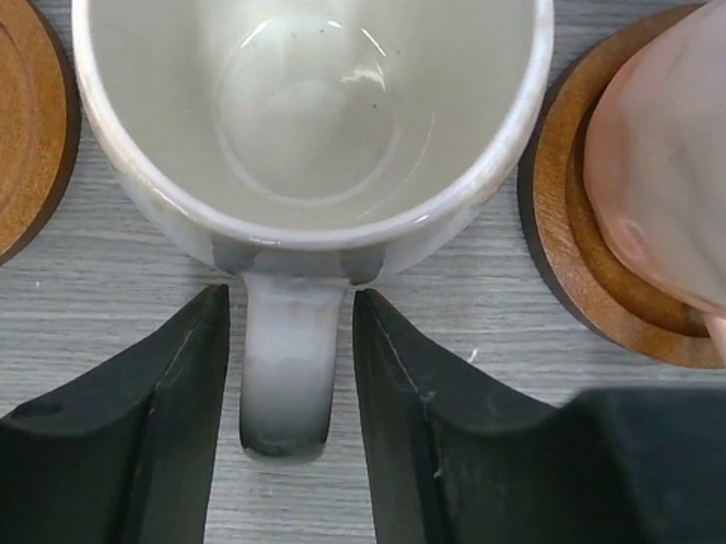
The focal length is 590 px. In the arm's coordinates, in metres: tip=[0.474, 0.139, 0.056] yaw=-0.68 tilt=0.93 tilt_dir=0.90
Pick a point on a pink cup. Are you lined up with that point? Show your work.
Pink cup: at (698, 163)
Spot straight below the gripper: (289, 300)
Error right in the image ≈ 0.082 m
Error up in the image ≈ 0.029 m
Image right, in the arm's axes = (cos(yaw), sin(yaw)) = (cos(-0.68), sin(-0.68)) = (0.778, -0.629)
Image up, in the arm's axes = (-sin(yaw), cos(yaw)) = (0.629, 0.778)
Move = error right * image right + error up * image up = 0.082 * (0.778, -0.629) + 0.029 * (0.629, 0.778) = (0.082, -0.029) m
Target = tip + move = (0.474, 0.139) + (0.082, -0.029) = (0.556, 0.110) m
Length of the move = sqrt(0.082^2 + (-0.029)^2) = 0.087 m
Lined up (within 0.02 m)? 0.087 >= 0.02, so no
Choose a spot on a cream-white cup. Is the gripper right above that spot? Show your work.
Cream-white cup: at (306, 59)
Spot straight below the gripper: (289, 300)
Error right in the image ≈ 0.004 m
Error up in the image ≈ 0.066 m
Image right, in the arm's axes = (cos(yaw), sin(yaw)) = (cos(-0.68), sin(-0.68)) = (0.778, -0.629)
Image up, in the arm's axes = (-sin(yaw), cos(yaw)) = (0.629, 0.778)
Move = error right * image right + error up * image up = 0.004 * (0.778, -0.629) + 0.066 * (0.629, 0.778) = (0.045, 0.049) m
Target = tip + move = (0.474, 0.139) + (0.045, 0.049) = (0.519, 0.188) m
Length of the move = sqrt(0.045^2 + 0.049^2) = 0.067 m
Lined up (within 0.02 m)? 0.067 >= 0.02, so no
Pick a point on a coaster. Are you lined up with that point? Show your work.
Coaster: at (573, 246)
Spot straight below the gripper: (289, 300)
Error right in the image ≈ 0.083 m
Error up in the image ≈ 0.015 m
Image right, in the arm's axes = (cos(yaw), sin(yaw)) = (cos(-0.68), sin(-0.68)) = (0.778, -0.629)
Image up, in the arm's axes = (-sin(yaw), cos(yaw)) = (0.629, 0.778)
Move = error right * image right + error up * image up = 0.083 * (0.778, -0.629) + 0.015 * (0.629, 0.778) = (0.074, -0.041) m
Target = tip + move = (0.474, 0.139) + (0.074, -0.041) = (0.548, 0.098) m
Length of the move = sqrt(0.074^2 + (-0.041)^2) = 0.085 m
Lined up (within 0.02 m)? 0.085 >= 0.02, so no
